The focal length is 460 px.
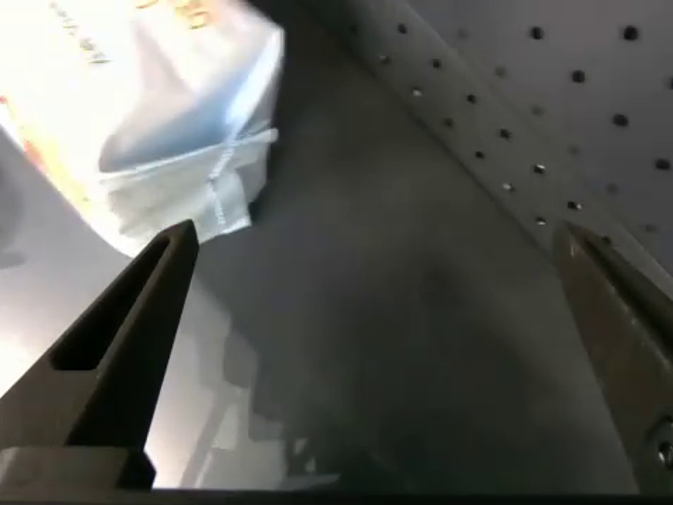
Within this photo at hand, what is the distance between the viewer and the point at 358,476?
8.29 inches

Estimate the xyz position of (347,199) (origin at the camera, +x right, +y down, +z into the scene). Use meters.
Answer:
(0.005, -0.029, 0.252)

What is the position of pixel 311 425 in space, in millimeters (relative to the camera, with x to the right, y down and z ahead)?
(-12, 79, 212)

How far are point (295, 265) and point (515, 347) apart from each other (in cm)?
13.0

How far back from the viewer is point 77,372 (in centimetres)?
7.8

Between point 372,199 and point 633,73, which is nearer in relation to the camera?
point 633,73

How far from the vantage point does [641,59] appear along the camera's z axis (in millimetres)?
175

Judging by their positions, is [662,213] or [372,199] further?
[372,199]

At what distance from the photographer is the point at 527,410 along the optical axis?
0.246 meters

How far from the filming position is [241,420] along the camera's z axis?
0.203m

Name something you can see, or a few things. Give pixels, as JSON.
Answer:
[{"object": "white pack", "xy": [156, 114]}]

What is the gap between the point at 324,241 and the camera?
0.241m

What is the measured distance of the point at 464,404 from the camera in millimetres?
237

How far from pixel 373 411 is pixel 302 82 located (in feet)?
0.590

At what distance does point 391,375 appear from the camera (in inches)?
9.10

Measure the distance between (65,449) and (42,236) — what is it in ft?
0.533

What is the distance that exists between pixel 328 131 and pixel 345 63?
4.5 centimetres
